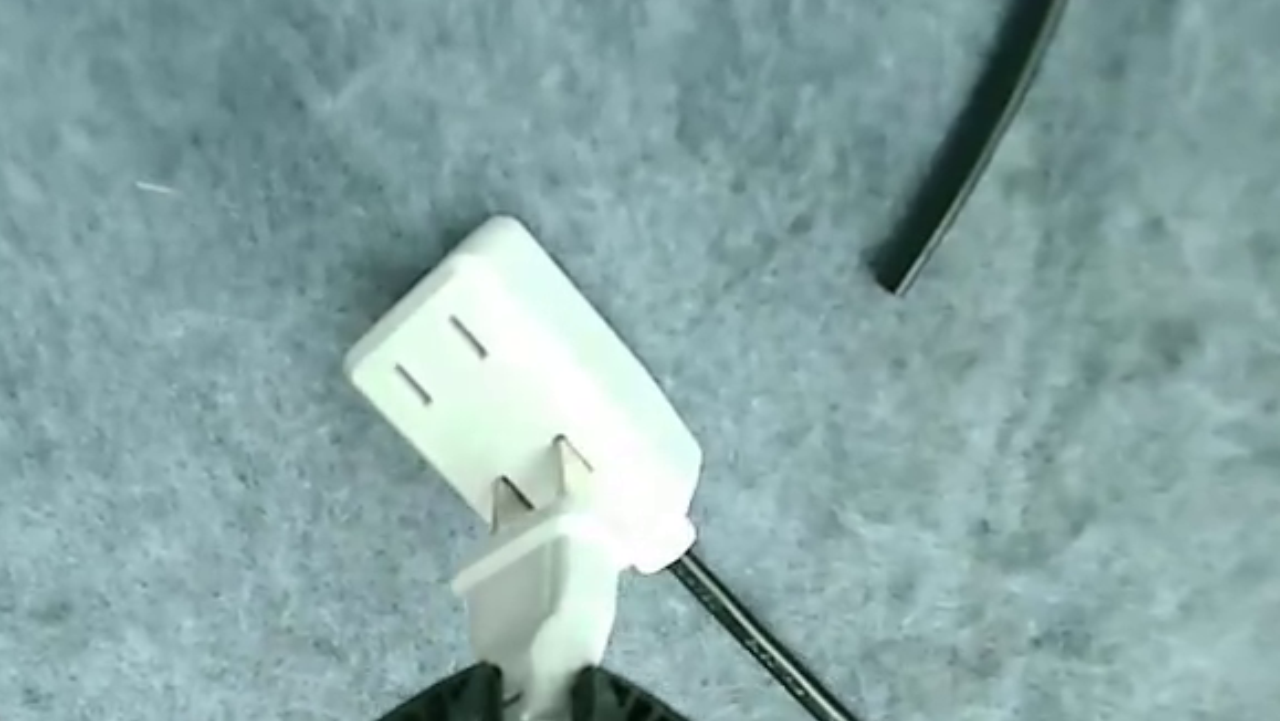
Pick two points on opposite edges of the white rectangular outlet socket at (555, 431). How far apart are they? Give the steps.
Physical span ≈ 5.4 cm
Opposite edges: (418, 283), (674, 559)
Apparent span = √((674 - 418)² + (559 - 283)²) = 376 px
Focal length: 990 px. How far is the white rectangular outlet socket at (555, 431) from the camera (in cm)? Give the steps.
Distance from the camera = focal length × physical span / apparent span = 990 × 5.4 / 376 = 14.2 cm
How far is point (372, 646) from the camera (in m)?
0.190
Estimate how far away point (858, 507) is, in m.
0.155
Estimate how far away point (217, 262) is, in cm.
15.7
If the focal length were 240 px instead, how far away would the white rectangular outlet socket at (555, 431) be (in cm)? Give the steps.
Distance from the camera = focal length × physical span / apparent span = 240 × 5.4 / 376 = 3.4 cm
